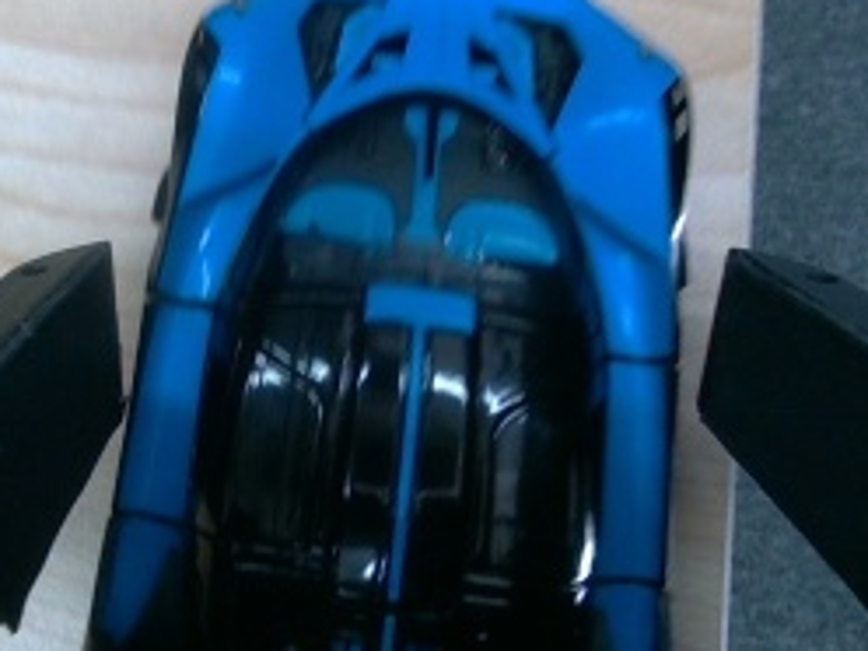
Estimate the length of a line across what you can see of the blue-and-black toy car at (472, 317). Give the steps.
True size ≈ 5.2 cm
Endpoints: (147, 300), (678, 329)
Size in pixels = sqrt((678 - 147)^2 + (329 - 300)^2) = 532 px
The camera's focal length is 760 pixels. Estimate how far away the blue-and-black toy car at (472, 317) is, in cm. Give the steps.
Distance from the camera = focal length * true size / size in pixels = 760 * 5.2 / 532 = 7.4 cm
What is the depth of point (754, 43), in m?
0.127
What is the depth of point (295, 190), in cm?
7.8
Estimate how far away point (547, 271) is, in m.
0.076
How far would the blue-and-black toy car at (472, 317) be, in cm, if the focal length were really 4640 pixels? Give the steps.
Distance from the camera = focal length * true size / size in pixels = 4640 * 5.2 / 532 = 45.4 cm
